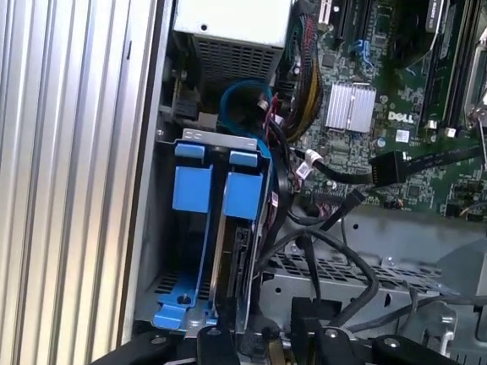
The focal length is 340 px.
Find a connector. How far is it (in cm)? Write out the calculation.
Location: (387, 165)
Edges: (372, 171), (404, 166)
Apparent size = sqrt((404 - 372)^2 + (171 - 166)^2) = 32 px
Physical size: about 1.4 cm
Depth = focal length * physical size / apparent size = 340 * 1.4 / 32 = 14.9 cm
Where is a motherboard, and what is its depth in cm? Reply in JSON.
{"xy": [445, 190], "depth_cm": 34.1}
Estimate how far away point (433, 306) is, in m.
0.225
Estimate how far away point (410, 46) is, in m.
0.272
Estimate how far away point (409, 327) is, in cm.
24.1
